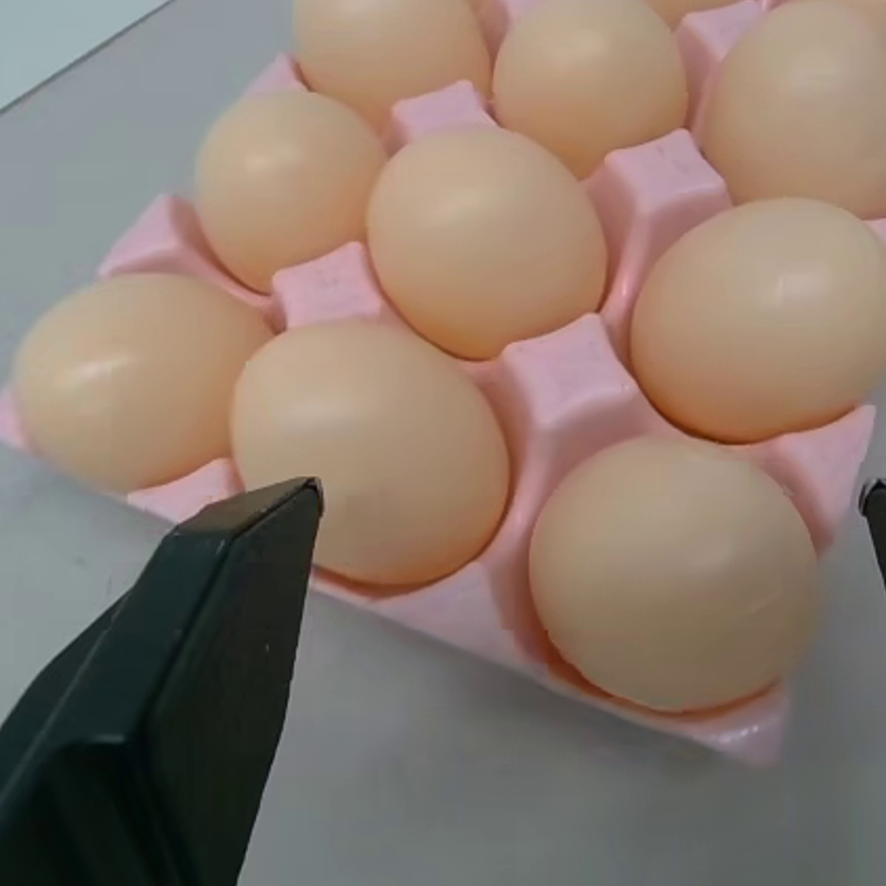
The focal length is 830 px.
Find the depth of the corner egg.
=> 10.1 centimetres
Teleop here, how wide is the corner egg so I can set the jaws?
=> 3.8 centimetres
